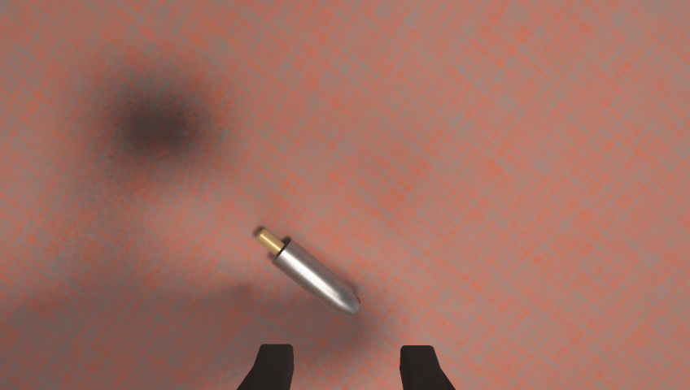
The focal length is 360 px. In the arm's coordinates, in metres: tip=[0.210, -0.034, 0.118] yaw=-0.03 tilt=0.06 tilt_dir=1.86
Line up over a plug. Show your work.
Plug: pixel (311, 275)
Spot straight below the gripper: (349, 275)
Gap right in the image ≈ -0.014 m
Gap up in the image ≈ 0.006 m
Image right, in the arm's axes = (cos(yaw), sin(yaw)) = (cos(-0.03), sin(-0.03)) = (1.000, -0.030)
Image up, in the arm's axes = (-sin(yaw), cos(yaw)) = (0.030, 1.000)
Move = gap right * image right + gap up * image up = -0.014 * (1.000, -0.030) + 0.006 * (0.030, 1.000) = (-0.014, 0.006) m
Goal = tip + move = (0.210, -0.034) + (-0.014, 0.006) = (0.196, -0.028) m
Length of the move = sqrt((-0.014)^2 + 0.006^2) = 0.015 m
Lined up to begin with (within 0.02 m)? 0.015 < 0.02, so yes
